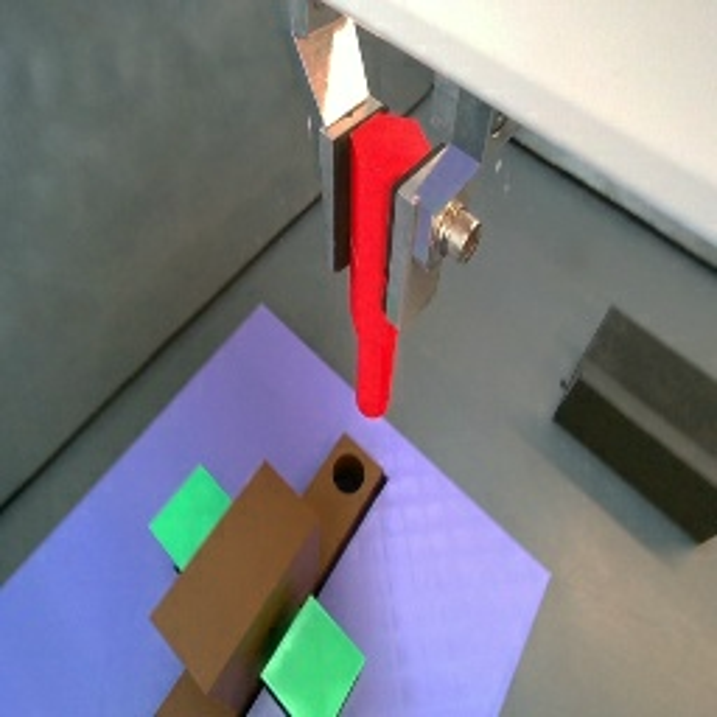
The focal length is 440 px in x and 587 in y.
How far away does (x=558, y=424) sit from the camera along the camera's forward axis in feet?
1.164

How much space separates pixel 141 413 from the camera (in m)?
0.339

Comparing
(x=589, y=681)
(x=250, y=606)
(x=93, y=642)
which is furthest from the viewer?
(x=589, y=681)

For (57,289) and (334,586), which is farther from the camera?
(57,289)

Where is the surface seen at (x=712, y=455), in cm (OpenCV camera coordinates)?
(28.6, 5.5, 34.3)

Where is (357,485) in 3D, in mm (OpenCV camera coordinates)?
(5, 60, 282)

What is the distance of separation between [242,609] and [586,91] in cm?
15.5

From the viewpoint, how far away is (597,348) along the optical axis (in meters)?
0.373

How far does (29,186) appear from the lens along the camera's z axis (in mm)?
301

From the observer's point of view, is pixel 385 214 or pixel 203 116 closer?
pixel 385 214

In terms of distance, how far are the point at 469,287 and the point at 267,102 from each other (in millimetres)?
230

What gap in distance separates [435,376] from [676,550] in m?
0.198

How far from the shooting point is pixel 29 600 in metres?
0.228

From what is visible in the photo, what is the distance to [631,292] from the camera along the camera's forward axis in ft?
1.397

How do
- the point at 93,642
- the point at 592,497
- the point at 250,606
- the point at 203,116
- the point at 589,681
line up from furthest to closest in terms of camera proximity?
the point at 203,116, the point at 592,497, the point at 589,681, the point at 93,642, the point at 250,606

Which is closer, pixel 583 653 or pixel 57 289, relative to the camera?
pixel 583 653

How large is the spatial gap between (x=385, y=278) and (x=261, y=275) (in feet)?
0.922

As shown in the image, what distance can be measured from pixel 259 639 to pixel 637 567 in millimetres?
277

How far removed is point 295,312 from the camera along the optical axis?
0.390 meters

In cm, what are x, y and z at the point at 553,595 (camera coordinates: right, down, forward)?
(13.9, 12.0, 29.7)

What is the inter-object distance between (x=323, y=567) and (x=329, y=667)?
0.208 ft

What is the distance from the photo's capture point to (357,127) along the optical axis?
0.134 m

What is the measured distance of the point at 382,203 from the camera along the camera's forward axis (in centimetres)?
12.7
